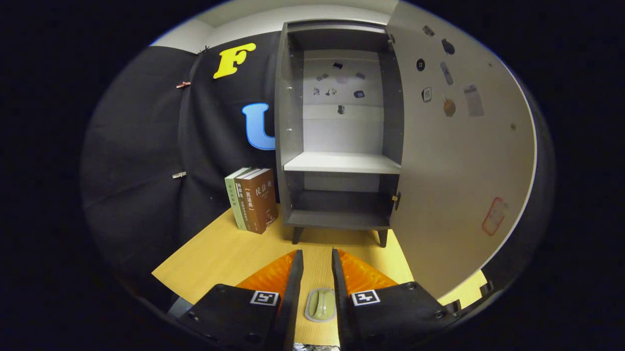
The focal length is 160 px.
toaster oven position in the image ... No toaster oven in view.
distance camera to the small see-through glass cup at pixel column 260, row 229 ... No small see-through glass cup in this image.
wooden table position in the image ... column 220, row 255
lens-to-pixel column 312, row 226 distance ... 49.3 centimetres.
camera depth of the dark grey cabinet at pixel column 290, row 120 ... 49.7 centimetres.
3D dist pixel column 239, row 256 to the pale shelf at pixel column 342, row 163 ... 51.5 centimetres.
